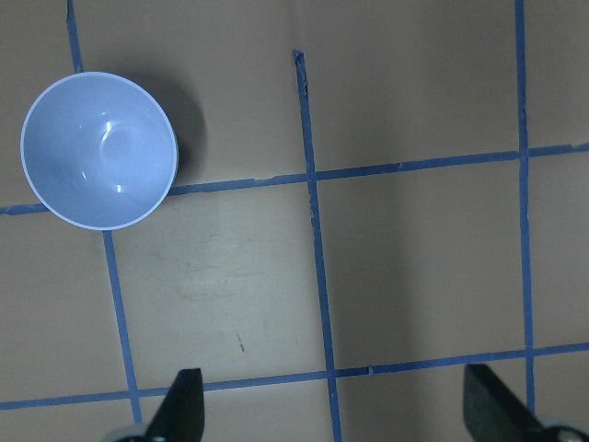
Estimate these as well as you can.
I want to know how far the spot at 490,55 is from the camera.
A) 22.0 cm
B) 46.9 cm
B
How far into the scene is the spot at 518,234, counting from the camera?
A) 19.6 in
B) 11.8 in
A
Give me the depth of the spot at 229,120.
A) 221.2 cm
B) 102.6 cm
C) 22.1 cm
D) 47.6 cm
D
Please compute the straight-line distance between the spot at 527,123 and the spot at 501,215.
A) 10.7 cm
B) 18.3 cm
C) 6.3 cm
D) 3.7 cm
A
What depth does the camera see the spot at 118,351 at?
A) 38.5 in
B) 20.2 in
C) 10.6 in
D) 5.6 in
B
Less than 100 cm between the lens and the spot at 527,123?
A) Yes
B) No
A
